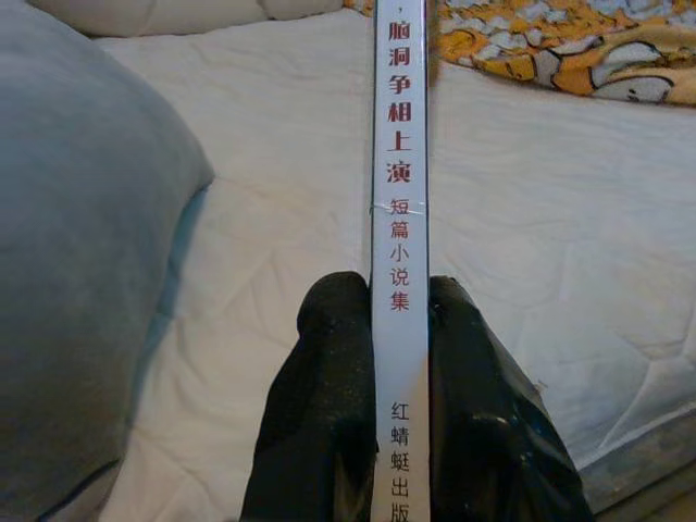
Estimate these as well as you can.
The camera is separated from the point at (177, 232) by 44 cm.
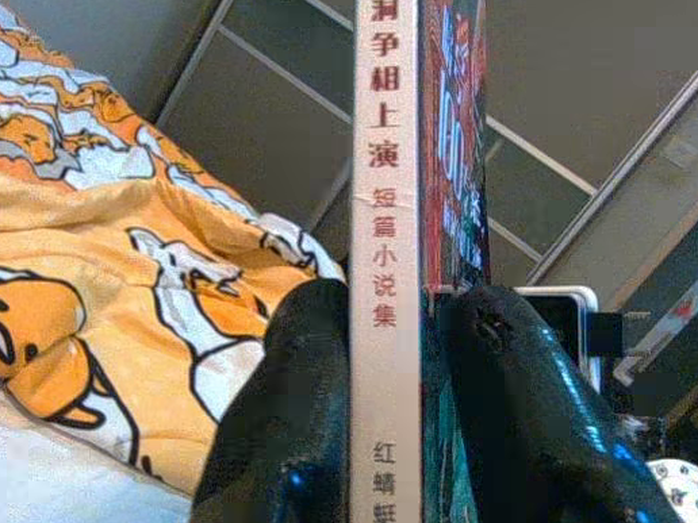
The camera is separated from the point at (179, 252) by 65 cm.
